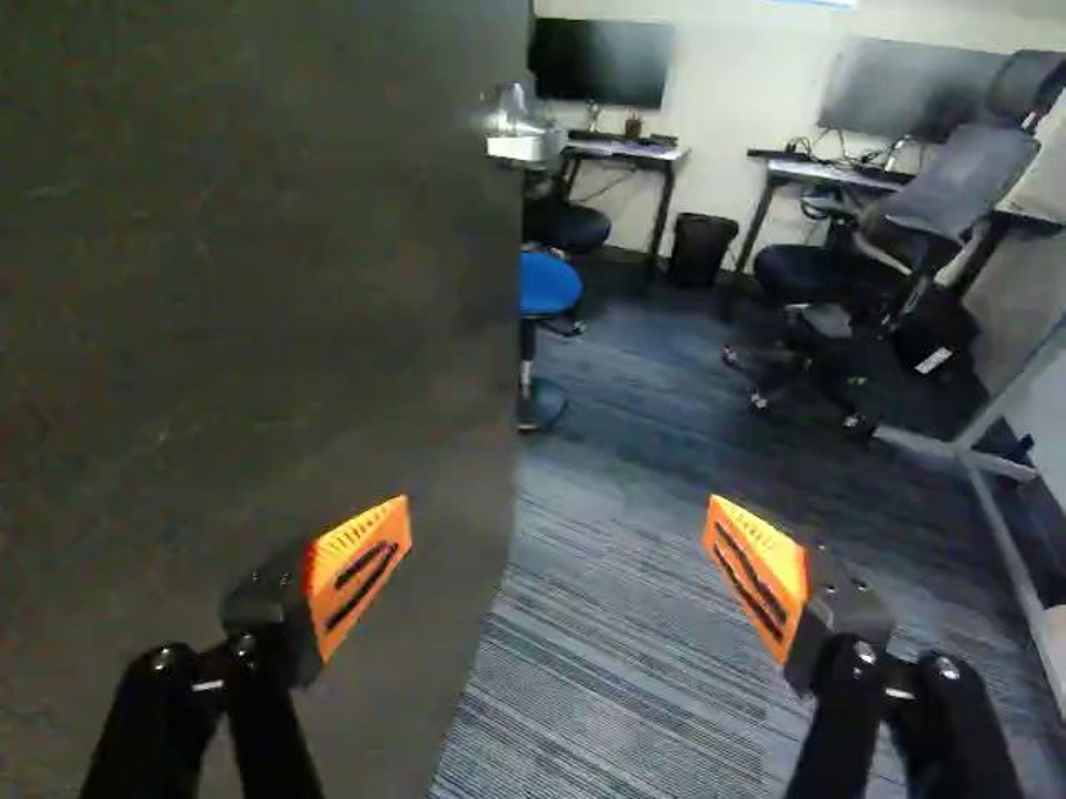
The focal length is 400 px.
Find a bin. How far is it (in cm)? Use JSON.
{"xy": [700, 248], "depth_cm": 248.0}
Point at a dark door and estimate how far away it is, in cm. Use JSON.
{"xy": [252, 318], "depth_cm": 18.2}
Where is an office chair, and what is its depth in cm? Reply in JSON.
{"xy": [933, 200], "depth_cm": 133.6}
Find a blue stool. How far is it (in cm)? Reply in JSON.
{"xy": [548, 288], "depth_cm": 120.8}
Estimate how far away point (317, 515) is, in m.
0.259
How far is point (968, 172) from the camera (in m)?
1.249
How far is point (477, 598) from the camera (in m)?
0.808
